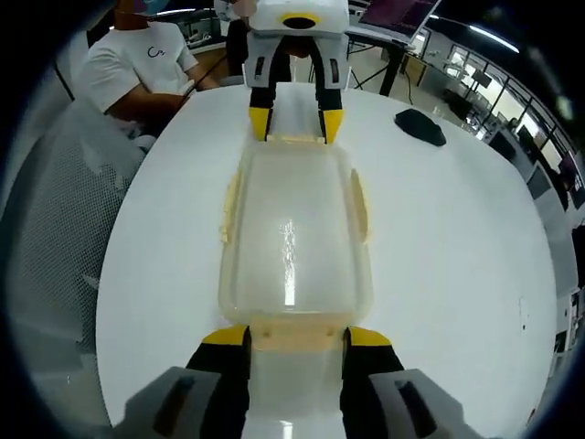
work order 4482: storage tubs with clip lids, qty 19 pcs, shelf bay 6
Can you tell how far point [195, 176] is from the camera?

0.183 m

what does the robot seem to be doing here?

handling a plastic container

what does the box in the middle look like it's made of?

it looks like translucent plastic.

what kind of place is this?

it looks like an office or lab with desks and screens in the background.

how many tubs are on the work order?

the work order lists 19 pcs.

I want to know how far point [377, 318] is from the camera.

0.129 m

From the camera's point of view, which is nearer: point [164, 250] or point [179, 180]?

point [164, 250]

The black mouse at [418, 129] vs the container at [292, 228]: is the first one farther from the camera? Return a boolean.

true

